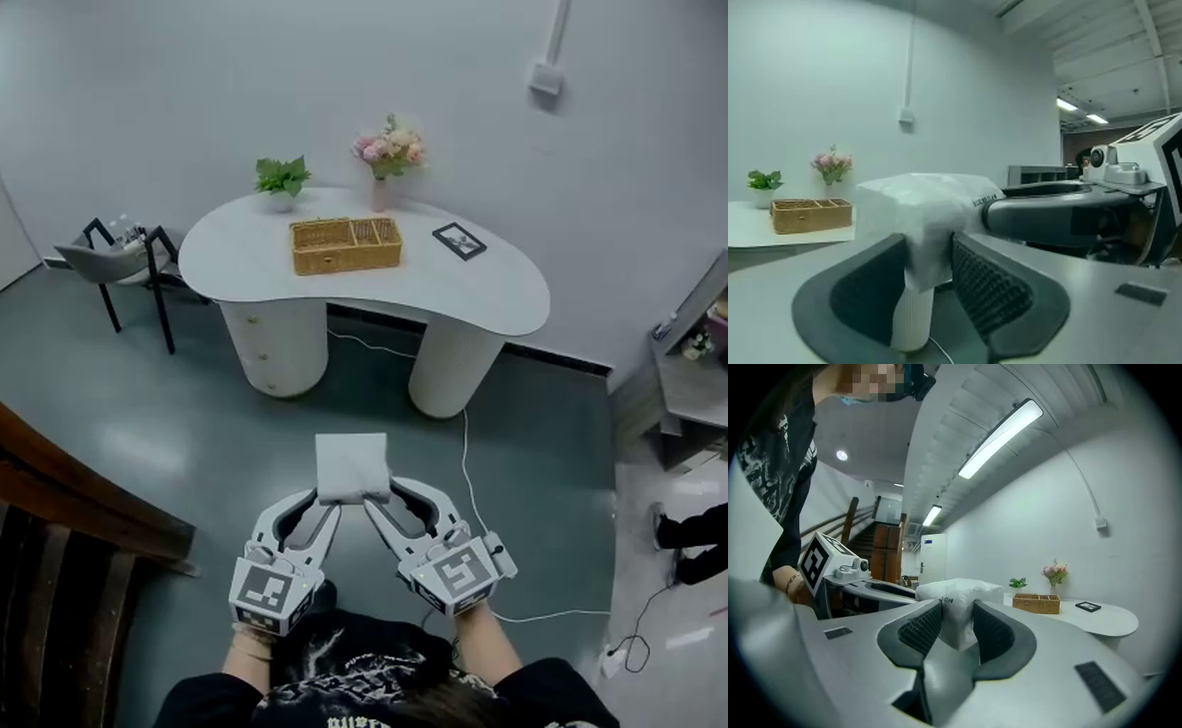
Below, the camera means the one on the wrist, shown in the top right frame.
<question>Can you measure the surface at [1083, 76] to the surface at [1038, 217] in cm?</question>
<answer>410.8 cm.</answer>
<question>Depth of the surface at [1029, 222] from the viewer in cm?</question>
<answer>12.6 cm.</answer>
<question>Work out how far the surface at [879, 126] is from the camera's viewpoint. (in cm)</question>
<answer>117.5 cm.</answer>
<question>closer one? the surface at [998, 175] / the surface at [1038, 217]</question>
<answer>The surface at [1038, 217].</answer>
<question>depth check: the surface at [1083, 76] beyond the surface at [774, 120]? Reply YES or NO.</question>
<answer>YES.</answer>
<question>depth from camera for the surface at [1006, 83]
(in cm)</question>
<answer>179.1 cm.</answer>
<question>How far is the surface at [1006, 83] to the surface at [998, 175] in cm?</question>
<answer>94.8 cm.</answer>
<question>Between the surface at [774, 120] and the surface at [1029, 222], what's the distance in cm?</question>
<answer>135.9 cm.</answer>
